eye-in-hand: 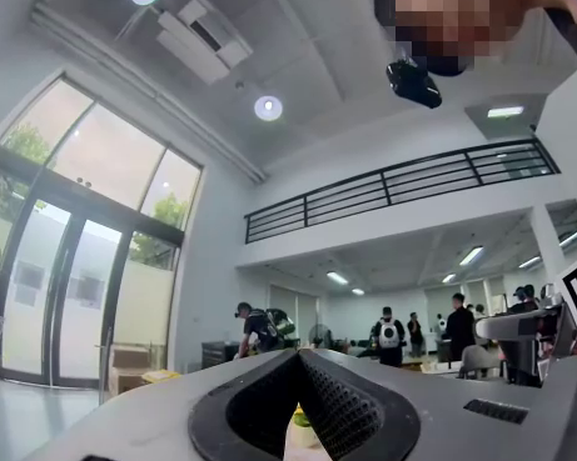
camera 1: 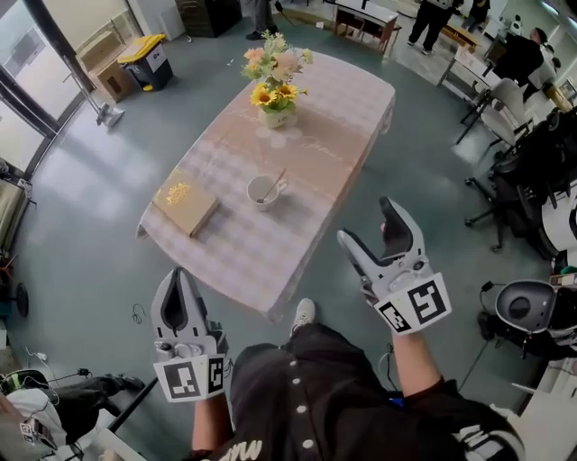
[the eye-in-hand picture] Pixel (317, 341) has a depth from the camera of 12.8 ft.
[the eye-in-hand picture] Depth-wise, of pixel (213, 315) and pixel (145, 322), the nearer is pixel (145, 322).
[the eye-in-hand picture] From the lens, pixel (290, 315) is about 16.9 ft away.
